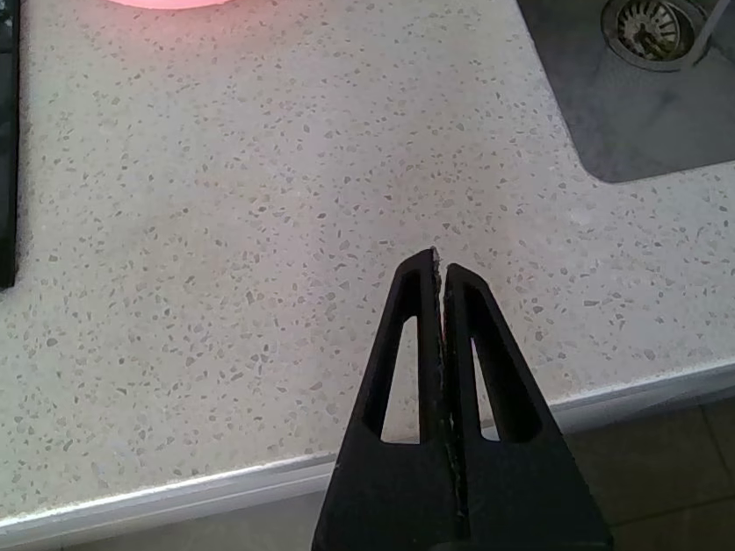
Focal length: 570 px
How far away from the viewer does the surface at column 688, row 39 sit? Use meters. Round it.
It's roughly 0.34 meters from the lens.
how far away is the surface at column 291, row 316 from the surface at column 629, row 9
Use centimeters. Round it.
Roughly 28 centimeters.
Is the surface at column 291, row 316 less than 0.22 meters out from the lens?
no
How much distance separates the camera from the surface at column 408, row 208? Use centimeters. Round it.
30 centimeters.
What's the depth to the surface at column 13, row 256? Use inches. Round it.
The depth is 11 inches.
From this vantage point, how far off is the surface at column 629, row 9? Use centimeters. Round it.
35 centimeters, roughly.
